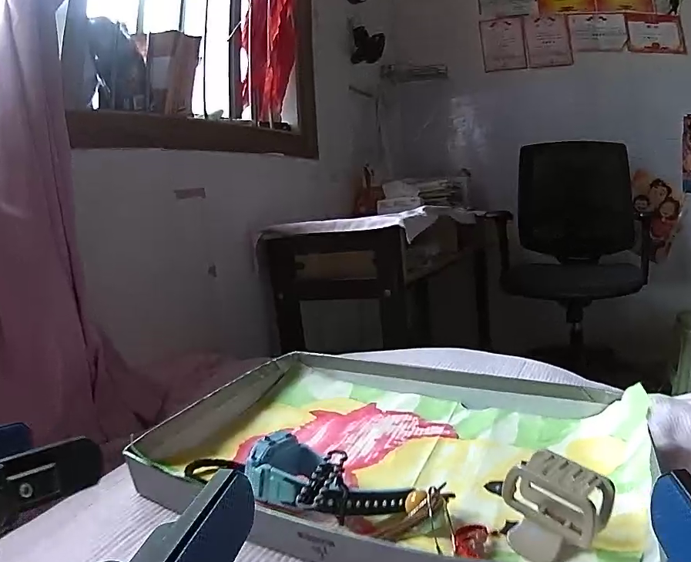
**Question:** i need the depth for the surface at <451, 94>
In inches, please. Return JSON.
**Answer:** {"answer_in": 81.7}

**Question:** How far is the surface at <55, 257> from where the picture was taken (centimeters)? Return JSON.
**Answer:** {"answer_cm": 61.5}

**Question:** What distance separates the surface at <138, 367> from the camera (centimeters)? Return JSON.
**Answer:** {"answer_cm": 86.5}

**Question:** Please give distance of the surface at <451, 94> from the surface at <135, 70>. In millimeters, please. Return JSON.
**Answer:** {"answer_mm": 1550}

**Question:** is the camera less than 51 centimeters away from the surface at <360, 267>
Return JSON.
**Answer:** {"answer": false}

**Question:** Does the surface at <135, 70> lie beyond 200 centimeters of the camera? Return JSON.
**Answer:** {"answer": false}

